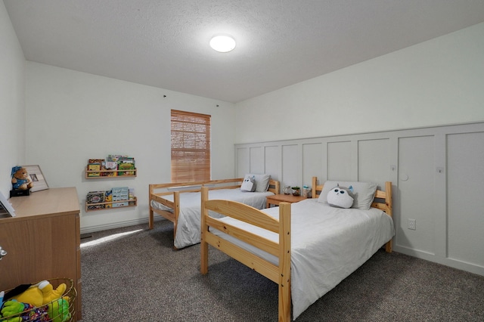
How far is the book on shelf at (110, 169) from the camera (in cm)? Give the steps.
Endpoints: (100, 170), (117, 170)
True span: about 26.5 cm
Apparent span = 117 - 100 = 17 px
Focal length: about 210 px
Distance = focal length * true span / apparent span = 210 * 26.5 / 17 = 327.4 cm
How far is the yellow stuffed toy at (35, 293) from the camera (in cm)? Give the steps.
Endpoints: (11, 298), (66, 285)
True span: about 30.1 cm
Apparent span = sqrt((66 - 11)^2 + (298 - 285)^2) = 57 px
Distance = focal length * true span / apparent span = 210 * 30.1 / 57 = 110.9 cm
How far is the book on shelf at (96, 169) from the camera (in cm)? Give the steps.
Endpoints: (95, 158), (95, 177)
True span: about 28.3 cm
Apparent span = 177 - 158 = 19 px
Distance = focal length * true span / apparent span = 210 * 28.3 / 19 = 312.8 cm
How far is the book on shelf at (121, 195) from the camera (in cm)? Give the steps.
Endpoints: (120, 187), (120, 206)
True span: about 31.9 cm
Apparent span = 206 - 187 = 19 px
Distance = focal length * true span / apparent span = 210 * 31.9 / 19 = 352.6 cm
